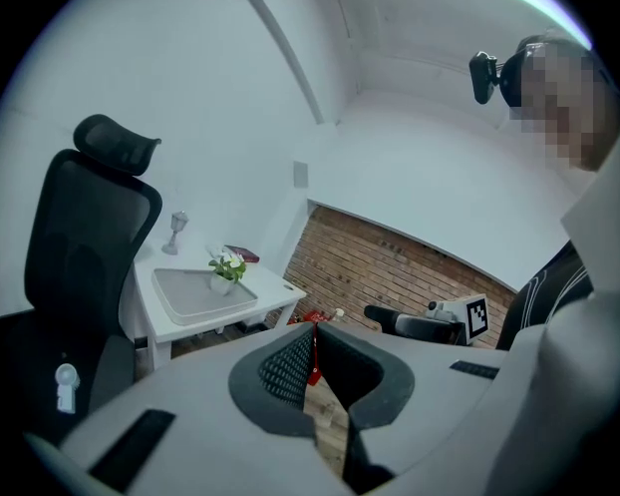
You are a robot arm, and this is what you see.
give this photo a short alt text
gripper's view of a white room with a black office chair and a small white table.
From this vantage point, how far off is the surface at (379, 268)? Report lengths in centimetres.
112.1 cm.
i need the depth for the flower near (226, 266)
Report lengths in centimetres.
42.0 cm.
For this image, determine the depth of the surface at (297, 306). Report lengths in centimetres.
131.6 cm.
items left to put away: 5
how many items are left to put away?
5 items
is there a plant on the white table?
yes, there is
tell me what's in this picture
a fisheye view of a room with a black mesh office chair, a small white table holding a tray and a potted plant, a brick wall section, and a person with a blurred face at the right, with dark gripper jaws in front.
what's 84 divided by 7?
it's 12
